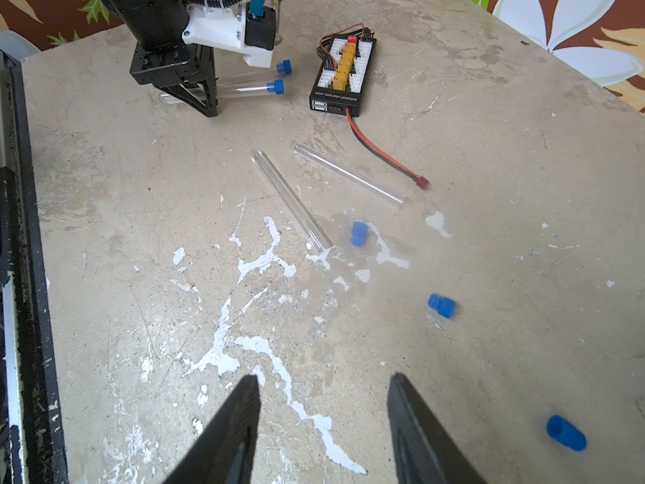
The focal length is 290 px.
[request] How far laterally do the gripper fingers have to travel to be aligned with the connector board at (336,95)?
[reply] 1.6 cm right
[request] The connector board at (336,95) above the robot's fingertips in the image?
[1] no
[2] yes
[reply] 2
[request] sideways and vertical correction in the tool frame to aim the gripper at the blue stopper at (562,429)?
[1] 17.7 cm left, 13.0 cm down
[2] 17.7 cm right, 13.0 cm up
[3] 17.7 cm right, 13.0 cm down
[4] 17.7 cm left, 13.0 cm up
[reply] 3
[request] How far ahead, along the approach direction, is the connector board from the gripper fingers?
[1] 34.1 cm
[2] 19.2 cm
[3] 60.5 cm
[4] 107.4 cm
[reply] 1
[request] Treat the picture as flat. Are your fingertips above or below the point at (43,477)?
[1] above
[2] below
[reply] 1
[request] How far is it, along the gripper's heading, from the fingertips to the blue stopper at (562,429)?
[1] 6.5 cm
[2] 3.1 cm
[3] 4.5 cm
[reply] 1
